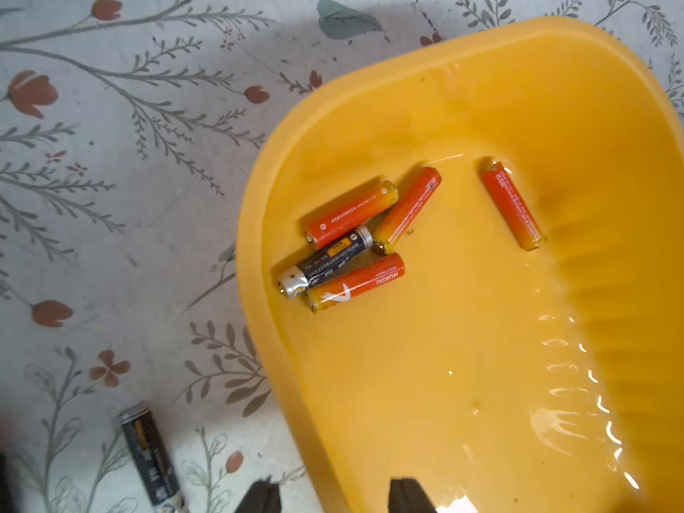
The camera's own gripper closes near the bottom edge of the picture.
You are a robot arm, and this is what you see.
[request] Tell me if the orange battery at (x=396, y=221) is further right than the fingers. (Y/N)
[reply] Y.
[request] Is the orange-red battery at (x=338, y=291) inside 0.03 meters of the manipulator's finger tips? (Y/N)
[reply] N.
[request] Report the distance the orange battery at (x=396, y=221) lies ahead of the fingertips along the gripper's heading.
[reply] Around 9.3 centimeters.
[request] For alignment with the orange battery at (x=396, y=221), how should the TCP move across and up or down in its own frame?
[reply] Right by 2.2 centimeters, up by 4.0 centimeters.
